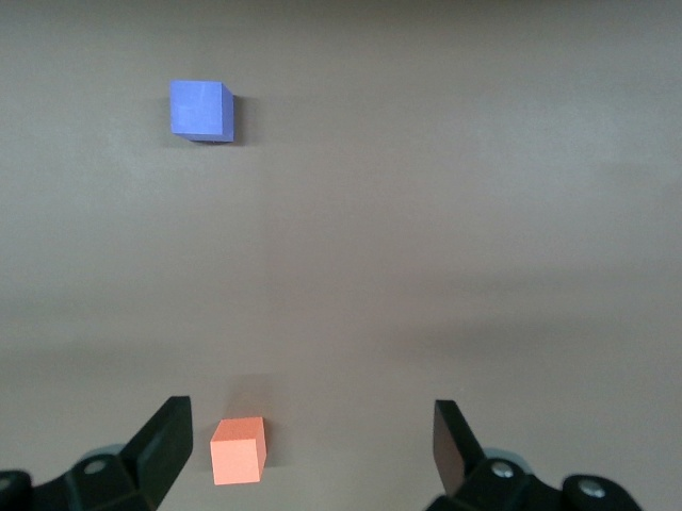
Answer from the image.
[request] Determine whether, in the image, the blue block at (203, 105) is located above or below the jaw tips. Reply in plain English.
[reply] The blue block at (203, 105) appears above the jaw tips in the image.
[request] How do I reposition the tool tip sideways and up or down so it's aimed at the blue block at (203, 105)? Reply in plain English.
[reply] In the wrist camera view, aligning the jaws with the blue block at (203, 105) takes a move of 15.0 centimetres to the left and 19.9 centimetres up.
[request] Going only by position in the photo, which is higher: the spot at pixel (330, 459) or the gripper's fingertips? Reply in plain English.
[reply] The gripper's fingertips are higher in the photo.
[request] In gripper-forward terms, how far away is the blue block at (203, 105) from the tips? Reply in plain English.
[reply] Looking down the gripper's axis, the fingertips are behind the blue block at (203, 105) by 34.2 centimetres.
